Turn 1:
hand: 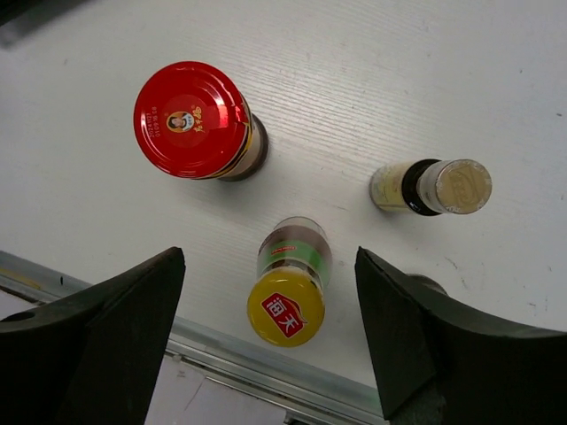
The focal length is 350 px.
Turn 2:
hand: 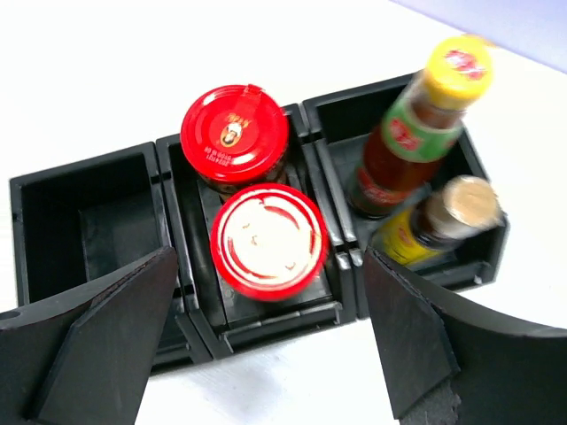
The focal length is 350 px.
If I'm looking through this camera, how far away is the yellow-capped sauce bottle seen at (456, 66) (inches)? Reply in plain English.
Depth: 6.0 in.

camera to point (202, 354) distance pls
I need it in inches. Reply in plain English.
10.7 in.

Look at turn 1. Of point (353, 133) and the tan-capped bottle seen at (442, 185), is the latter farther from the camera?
No

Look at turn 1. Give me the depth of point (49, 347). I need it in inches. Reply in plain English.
I'd estimate 2.5 in.

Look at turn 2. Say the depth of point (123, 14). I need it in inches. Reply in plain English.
I'd say 15.8 in.

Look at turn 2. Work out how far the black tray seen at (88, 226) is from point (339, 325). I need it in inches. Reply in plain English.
Just about 10.1 in.

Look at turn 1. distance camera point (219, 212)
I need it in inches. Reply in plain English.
Roughly 13.2 in from the viewpoint.

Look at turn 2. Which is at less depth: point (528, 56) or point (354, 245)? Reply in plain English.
Point (354, 245).

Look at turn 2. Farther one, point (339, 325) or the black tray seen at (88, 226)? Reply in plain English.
The farther one is the black tray seen at (88, 226).

